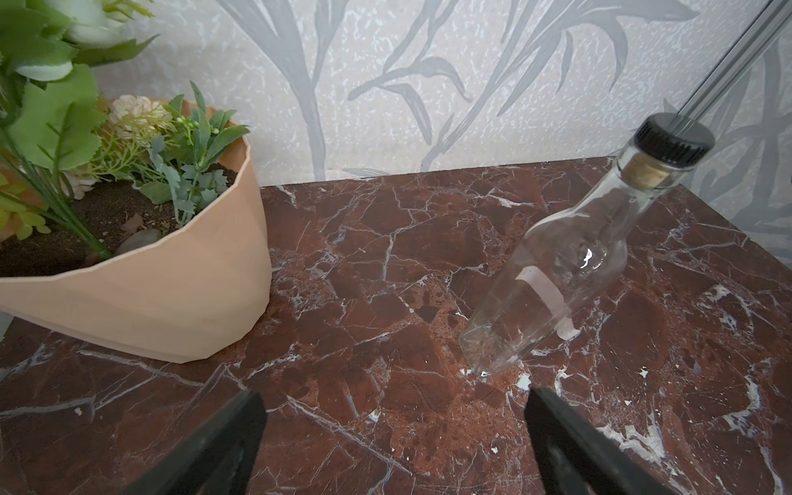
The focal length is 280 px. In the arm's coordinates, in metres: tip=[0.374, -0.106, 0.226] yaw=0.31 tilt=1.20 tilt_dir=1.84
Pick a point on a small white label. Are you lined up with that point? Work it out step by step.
Small white label: pixel (540, 285)
Going straight down, the gripper lands at: (370, 469)
Error right in the picture ≈ 0.109 m
Error up in the picture ≈ 0.085 m
Picture right, in the arm's axes = (cos(yaw), sin(yaw)) = (cos(0.31), sin(0.31)) = (0.952, 0.305)
Picture up, in the arm's axes = (-sin(yaw), cos(yaw)) = (-0.305, 0.952)
Move = error right × picture right + error up × picture up = 0.109 × (0.952, 0.305) + 0.085 × (-0.305, 0.952) = (0.078, 0.114) m
New position = tip + move = (0.374, -0.106) + (0.078, 0.114) = (0.452, 0.008) m
Distance to move = √(0.078² + 0.114²) = 0.138 m
Lined up (within 0.02 m)? 0.138 ≥ 0.02, so no
